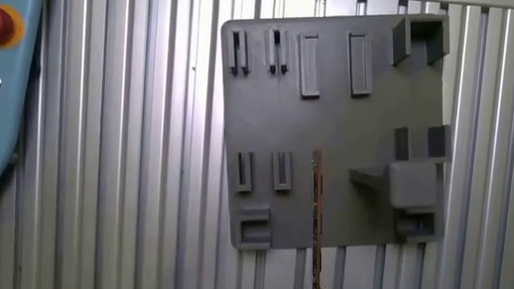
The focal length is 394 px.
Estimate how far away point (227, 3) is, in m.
0.37
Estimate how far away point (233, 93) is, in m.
0.36
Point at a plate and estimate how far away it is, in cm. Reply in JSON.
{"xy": [332, 71], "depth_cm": 36.5}
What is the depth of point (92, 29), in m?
0.36
